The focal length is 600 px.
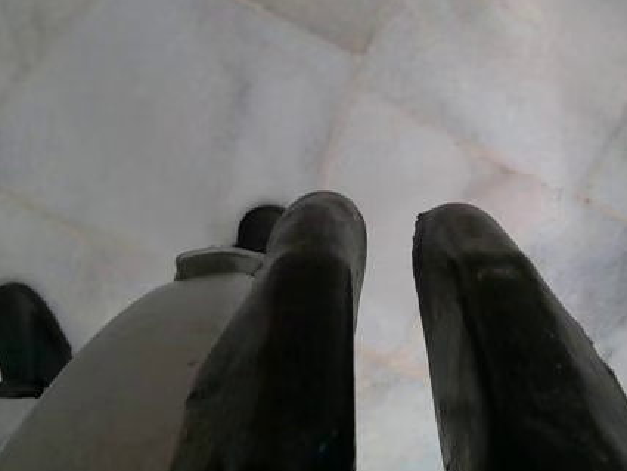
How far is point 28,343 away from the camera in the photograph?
63.5 centimetres

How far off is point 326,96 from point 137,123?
200 mm

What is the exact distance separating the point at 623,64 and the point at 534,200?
175mm

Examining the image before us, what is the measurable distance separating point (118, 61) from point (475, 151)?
387mm

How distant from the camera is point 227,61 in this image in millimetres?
618

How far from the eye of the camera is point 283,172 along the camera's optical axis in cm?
63.3

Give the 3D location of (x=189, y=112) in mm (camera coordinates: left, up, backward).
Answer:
(129, 129, -628)

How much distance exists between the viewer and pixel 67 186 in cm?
64.6

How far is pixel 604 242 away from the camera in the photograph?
644 millimetres

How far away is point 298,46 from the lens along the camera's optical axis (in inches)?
24.14

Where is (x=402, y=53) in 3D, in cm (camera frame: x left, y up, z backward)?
(-9.3, 19.1, -61.3)

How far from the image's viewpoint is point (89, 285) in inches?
26.05

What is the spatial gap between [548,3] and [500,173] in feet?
0.61

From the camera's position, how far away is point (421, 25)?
0.61 meters

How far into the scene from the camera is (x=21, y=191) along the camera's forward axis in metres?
0.65

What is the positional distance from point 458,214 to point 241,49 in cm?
56.7

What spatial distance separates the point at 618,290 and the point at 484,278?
66.7 cm

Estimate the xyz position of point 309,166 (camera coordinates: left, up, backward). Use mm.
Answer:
(4, 74, -631)
